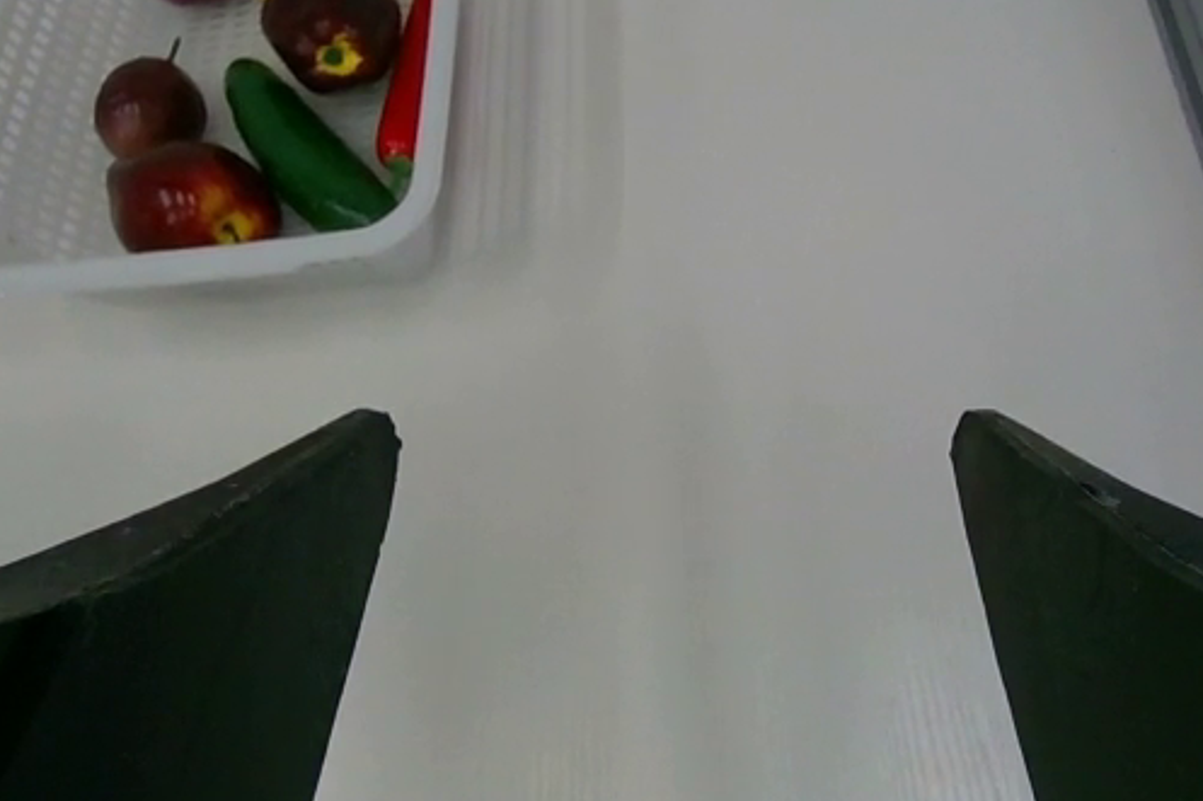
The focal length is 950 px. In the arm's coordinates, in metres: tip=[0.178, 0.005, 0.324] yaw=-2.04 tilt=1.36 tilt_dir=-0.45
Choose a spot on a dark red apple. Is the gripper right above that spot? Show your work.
Dark red apple: at (187, 192)
Spot straight below the gripper: (735, 665)
Error right in the image ~ -0.272 m
Error up in the image ~ 0.218 m
Image right, in the arm's axes = (cos(yaw), sin(yaw)) = (cos(-2.04), sin(-2.04)) = (-0.452, -0.892)
Image up, in the arm's axes = (-sin(yaw), cos(yaw)) = (0.892, -0.452)
Move = error right * image right + error up * image up = -0.272 * (-0.452, -0.892) + 0.218 * (0.892, -0.452) = (0.317, 0.144) m
New position = tip + move = (0.178, 0.005) + (0.317, 0.144) = (0.495, 0.149) m
Distance to move = sqrt(0.317**2 + 0.144**2) = 0.348 m
Lined up (within 0.02 m)? 0.348 >= 0.02, so no
